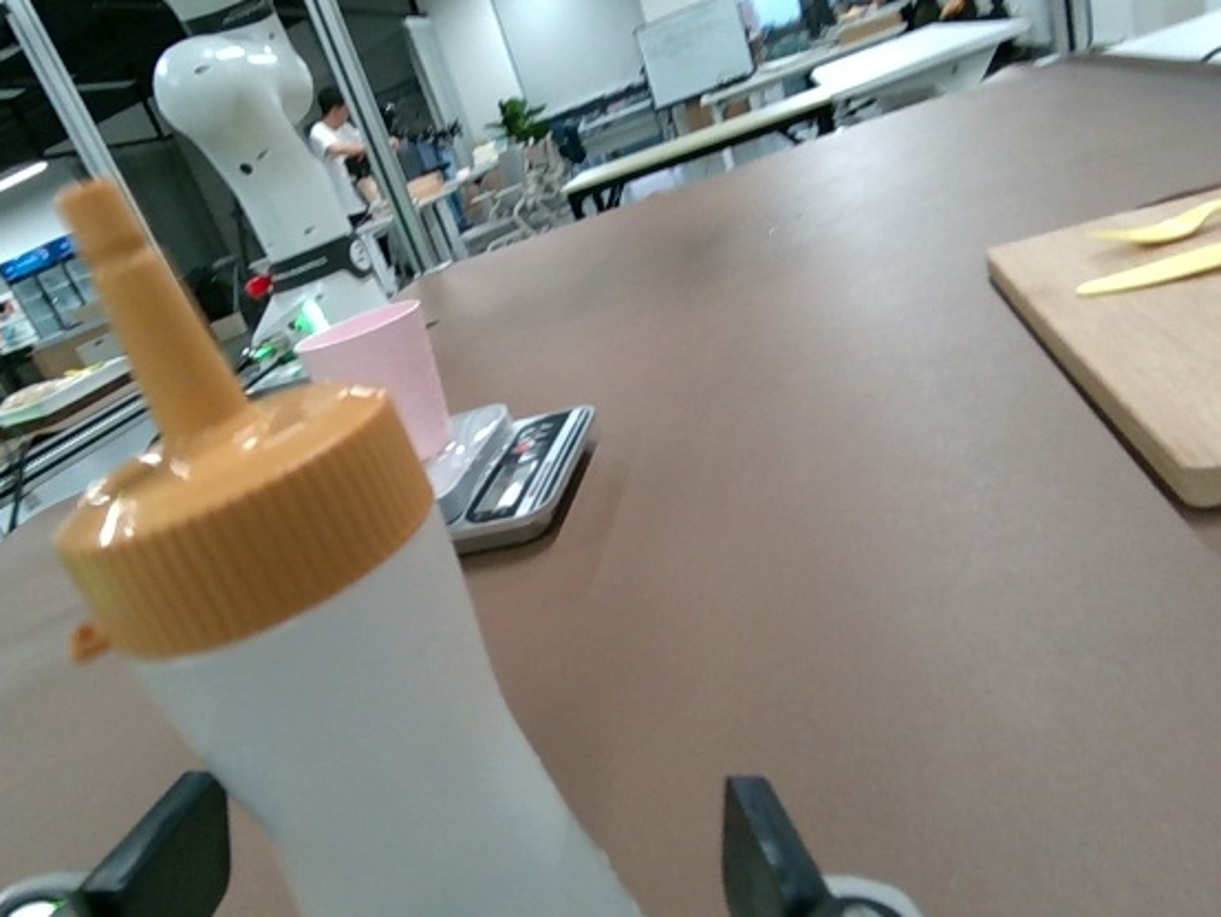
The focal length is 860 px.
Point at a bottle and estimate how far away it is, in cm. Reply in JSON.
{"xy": [382, 768], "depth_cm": 12.0}
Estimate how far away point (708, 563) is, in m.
0.362
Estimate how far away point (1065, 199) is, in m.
0.650
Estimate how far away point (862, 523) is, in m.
0.347
